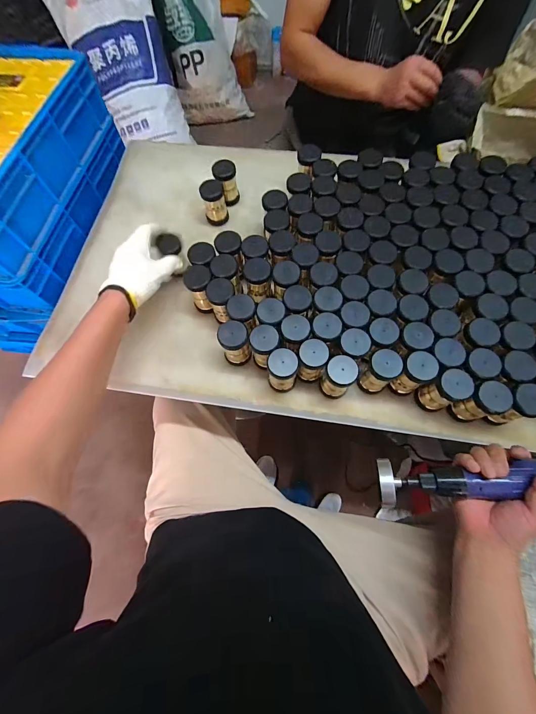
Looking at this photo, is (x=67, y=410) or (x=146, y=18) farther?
(x=146, y=18)

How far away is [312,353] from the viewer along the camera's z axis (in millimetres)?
432

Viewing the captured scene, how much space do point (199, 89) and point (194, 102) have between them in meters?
0.073

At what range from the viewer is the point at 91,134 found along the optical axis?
639 millimetres

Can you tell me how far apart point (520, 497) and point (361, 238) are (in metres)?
0.418

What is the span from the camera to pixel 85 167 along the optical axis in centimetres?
63.5

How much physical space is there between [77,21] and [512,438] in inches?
87.61

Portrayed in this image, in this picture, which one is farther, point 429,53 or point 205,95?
point 205,95

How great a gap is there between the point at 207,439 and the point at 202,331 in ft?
0.742

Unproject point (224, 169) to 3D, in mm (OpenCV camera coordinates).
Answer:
(-84, -364, 588)

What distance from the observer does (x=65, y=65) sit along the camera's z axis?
594 mm

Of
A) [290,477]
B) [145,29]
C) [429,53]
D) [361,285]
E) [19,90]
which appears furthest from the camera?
[145,29]

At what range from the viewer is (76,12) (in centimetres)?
134.0

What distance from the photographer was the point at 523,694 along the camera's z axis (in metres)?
0.321

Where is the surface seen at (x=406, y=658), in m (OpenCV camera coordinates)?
(0.210, 0.456, 0.457)

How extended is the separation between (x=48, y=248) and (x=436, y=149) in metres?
1.170

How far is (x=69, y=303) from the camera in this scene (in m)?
0.571

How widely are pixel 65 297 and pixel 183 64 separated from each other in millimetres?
1749

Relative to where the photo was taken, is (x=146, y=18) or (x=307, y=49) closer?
(x=307, y=49)

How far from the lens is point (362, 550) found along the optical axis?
1.710 ft

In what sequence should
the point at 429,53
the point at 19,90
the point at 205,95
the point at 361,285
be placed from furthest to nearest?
the point at 205,95, the point at 429,53, the point at 19,90, the point at 361,285

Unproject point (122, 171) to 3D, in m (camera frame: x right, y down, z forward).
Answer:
(-0.340, -0.432, 0.704)

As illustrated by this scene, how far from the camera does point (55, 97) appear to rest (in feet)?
1.784
